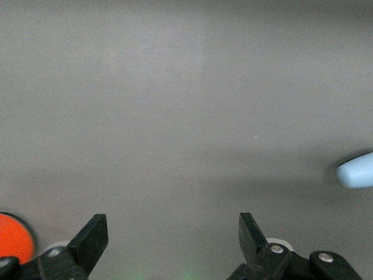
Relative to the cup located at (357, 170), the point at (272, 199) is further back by 8.6cm.
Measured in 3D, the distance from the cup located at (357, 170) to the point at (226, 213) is 31.4cm.
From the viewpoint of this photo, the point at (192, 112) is 54.2cm away.
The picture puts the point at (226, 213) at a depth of 59.5cm.
